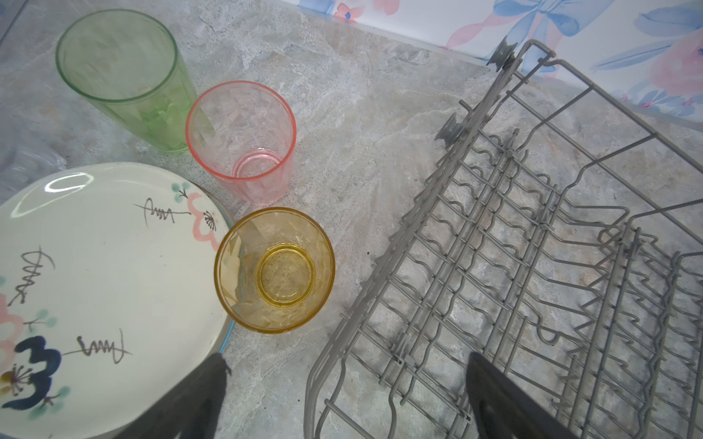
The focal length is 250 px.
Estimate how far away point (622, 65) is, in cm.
38.7
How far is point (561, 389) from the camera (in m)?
0.279
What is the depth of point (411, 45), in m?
0.363
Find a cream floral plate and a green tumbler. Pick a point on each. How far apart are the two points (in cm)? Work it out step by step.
Cream floral plate: at (113, 316), depth ≈ 20.3 cm
Green tumbler: at (135, 51), depth ≈ 21.1 cm
Offset across the image ≈ 21.0 cm
Depth offset = 21.1 − 20.3 = 0.8 cm
Total distance = √(offset across the image² + depth offset²) = √(21.0² + 0.8²) = 21.0 cm
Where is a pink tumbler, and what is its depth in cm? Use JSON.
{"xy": [255, 142], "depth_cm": 28.8}
